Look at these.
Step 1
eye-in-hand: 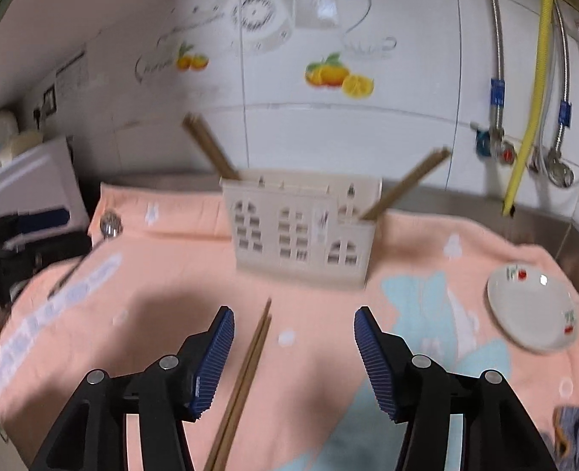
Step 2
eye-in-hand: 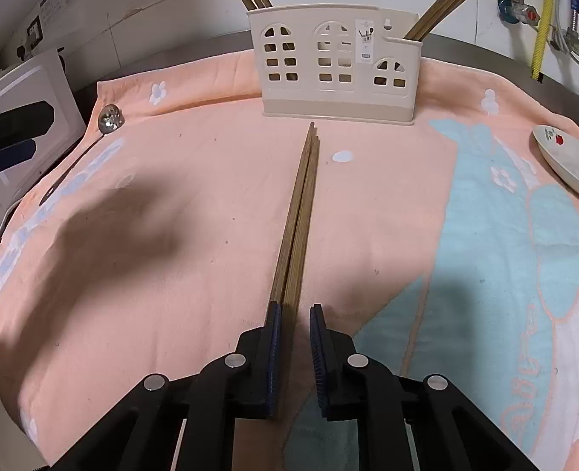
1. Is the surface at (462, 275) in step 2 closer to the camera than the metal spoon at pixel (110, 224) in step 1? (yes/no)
yes
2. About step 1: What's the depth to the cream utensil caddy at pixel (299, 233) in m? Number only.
0.314
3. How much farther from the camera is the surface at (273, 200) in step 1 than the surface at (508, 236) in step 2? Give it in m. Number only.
0.148
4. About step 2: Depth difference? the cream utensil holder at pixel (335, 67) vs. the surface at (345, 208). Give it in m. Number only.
0.059
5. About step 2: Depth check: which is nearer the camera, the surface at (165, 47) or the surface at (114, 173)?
surface at (114, 173)
